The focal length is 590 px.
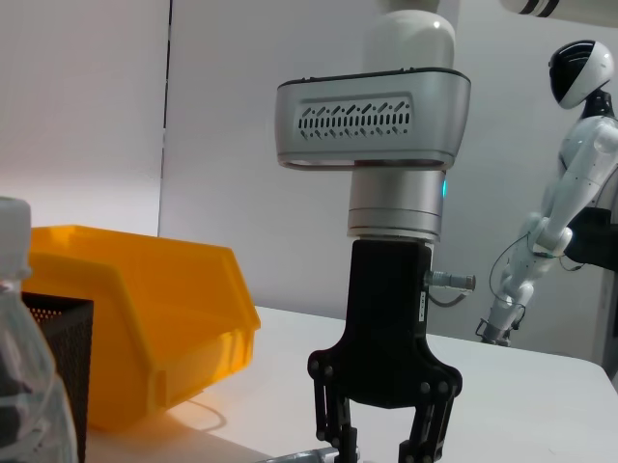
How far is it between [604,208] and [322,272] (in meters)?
1.389

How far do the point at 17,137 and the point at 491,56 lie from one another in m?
2.199

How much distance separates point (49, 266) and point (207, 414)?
16.2 centimetres

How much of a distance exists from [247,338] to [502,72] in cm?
225.1

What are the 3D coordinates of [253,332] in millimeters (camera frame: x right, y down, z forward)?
(-41, 82, 489)

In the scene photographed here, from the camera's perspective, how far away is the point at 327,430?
33.6 cm

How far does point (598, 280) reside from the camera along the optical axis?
232.6cm

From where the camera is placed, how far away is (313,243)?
0.815 meters

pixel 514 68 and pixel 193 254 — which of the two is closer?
pixel 193 254

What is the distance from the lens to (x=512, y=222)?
2481 millimetres

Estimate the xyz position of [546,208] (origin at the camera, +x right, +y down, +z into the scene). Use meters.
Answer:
(0.771, -0.080, 1.881)

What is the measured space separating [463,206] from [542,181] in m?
0.329

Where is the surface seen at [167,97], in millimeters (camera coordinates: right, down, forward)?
(-193, -194, 842)

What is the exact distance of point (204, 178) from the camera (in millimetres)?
843

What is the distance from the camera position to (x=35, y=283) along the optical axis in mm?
414

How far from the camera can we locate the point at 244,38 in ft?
2.660

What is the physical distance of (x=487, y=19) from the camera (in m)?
2.404

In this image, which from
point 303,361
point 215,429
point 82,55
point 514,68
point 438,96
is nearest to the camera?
point 438,96

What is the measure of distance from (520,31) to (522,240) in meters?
1.028

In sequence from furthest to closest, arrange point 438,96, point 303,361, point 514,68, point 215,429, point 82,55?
point 514,68
point 82,55
point 303,361
point 215,429
point 438,96

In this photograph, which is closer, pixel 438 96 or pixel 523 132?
pixel 438 96

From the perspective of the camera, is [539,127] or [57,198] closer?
[57,198]

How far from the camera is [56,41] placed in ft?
2.069
